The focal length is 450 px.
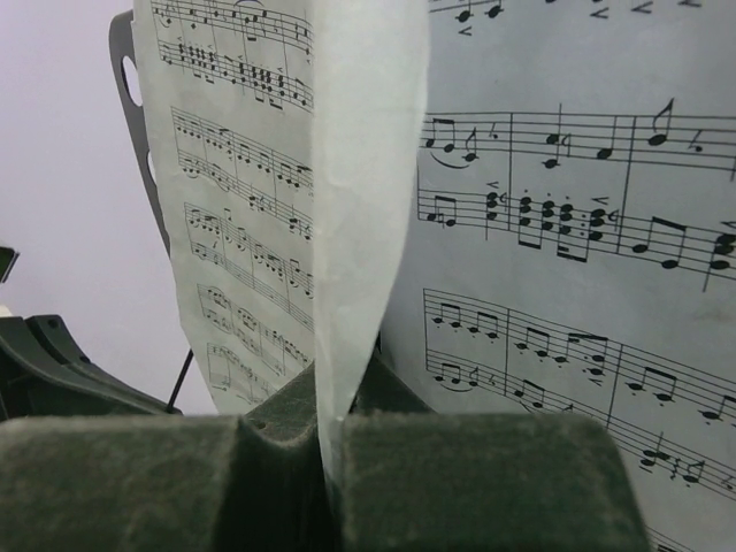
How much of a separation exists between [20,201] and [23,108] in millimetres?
109

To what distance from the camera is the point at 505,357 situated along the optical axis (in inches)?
4.05

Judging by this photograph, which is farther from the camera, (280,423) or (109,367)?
(109,367)

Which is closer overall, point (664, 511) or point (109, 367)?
point (664, 511)

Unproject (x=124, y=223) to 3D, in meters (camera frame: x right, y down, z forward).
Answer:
(-0.349, -0.079, 0.632)

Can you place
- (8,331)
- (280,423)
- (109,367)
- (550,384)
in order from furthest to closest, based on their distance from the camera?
1. (109,367)
2. (8,331)
3. (550,384)
4. (280,423)

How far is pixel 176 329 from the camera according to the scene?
2.382 ft

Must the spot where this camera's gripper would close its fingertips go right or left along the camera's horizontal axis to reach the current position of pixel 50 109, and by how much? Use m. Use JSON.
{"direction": "left", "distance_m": 0.376}

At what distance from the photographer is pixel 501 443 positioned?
32 millimetres

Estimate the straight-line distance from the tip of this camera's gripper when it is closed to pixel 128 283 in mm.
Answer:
616

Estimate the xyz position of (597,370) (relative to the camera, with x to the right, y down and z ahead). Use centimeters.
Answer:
(4.5, 1.8, 8.8)

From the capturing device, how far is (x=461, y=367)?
11.3 centimetres

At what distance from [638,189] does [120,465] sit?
77 millimetres

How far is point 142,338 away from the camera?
0.688 metres

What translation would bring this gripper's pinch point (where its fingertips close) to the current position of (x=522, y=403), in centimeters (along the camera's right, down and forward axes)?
(4.1, 0.9, -4.4)

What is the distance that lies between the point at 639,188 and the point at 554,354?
0.126 feet

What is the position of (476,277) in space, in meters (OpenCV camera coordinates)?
(0.023, 0.000, 0.100)

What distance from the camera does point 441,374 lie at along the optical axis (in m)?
0.119

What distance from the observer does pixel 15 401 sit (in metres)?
0.254

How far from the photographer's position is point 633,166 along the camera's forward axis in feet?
0.229

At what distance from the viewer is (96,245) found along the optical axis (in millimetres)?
612

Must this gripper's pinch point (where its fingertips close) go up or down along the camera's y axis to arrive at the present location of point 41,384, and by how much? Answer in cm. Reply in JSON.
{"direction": "down", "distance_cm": 4.1}

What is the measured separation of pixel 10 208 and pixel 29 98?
13.1cm

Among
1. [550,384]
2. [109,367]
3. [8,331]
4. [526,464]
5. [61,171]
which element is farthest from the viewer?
[109,367]

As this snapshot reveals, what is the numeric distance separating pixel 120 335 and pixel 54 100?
12.78 inches

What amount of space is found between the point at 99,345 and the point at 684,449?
72.4 centimetres

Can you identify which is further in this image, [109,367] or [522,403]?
[109,367]
